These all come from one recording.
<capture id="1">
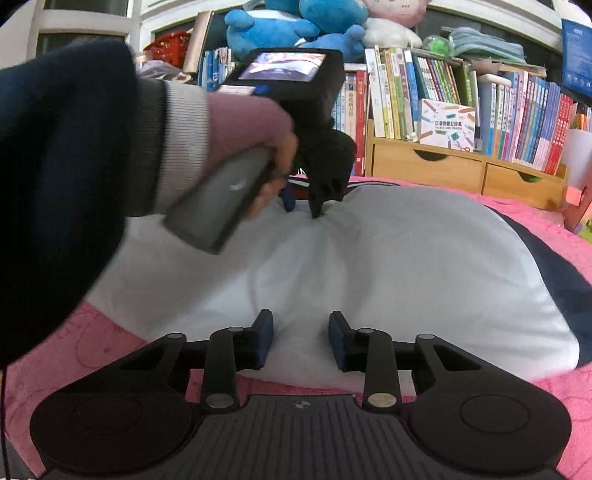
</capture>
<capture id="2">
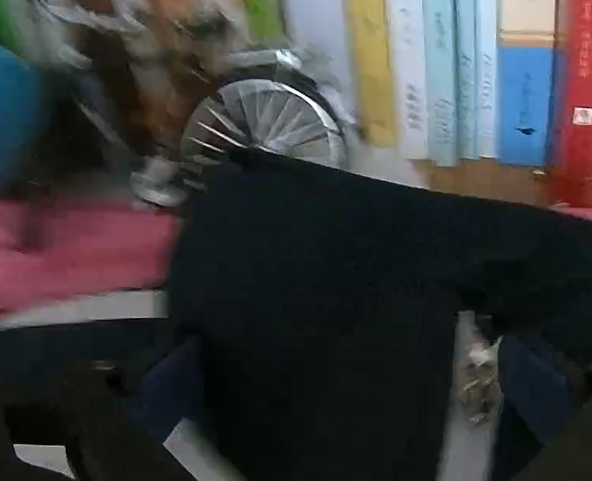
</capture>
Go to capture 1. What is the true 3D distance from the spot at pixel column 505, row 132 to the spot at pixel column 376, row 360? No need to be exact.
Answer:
597 millimeters
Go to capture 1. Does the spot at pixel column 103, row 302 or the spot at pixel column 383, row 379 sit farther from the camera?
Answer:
Farther: the spot at pixel column 103, row 302
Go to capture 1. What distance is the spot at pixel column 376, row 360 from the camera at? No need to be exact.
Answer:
76 millimeters.
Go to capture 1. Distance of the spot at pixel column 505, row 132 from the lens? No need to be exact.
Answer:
Approximately 419 millimeters.
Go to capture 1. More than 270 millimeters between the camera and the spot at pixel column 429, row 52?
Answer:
Yes
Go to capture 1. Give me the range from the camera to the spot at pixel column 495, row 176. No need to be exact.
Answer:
It's 443 millimeters away.
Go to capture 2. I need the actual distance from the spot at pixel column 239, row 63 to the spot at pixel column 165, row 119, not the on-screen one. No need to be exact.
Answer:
40 millimeters or so.
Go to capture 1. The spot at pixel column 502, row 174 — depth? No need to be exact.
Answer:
Around 437 millimeters.
